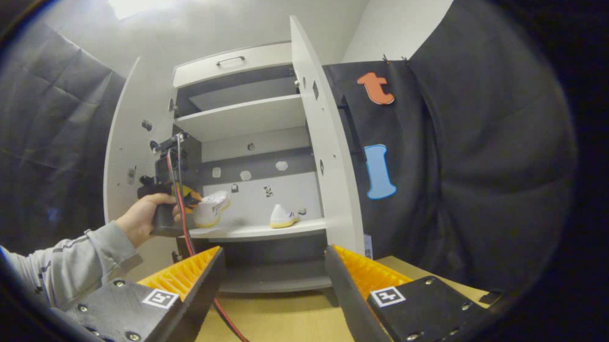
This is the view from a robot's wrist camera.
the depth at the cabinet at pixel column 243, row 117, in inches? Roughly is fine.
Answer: 27 in
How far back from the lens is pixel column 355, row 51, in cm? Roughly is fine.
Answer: 179 cm
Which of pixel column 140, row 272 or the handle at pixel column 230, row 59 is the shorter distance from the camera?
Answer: pixel column 140, row 272
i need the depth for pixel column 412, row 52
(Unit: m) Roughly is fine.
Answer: 0.98 m
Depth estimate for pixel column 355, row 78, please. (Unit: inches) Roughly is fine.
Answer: 43 in
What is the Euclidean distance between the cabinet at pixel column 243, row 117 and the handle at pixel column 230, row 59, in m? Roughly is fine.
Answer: 0.28 m
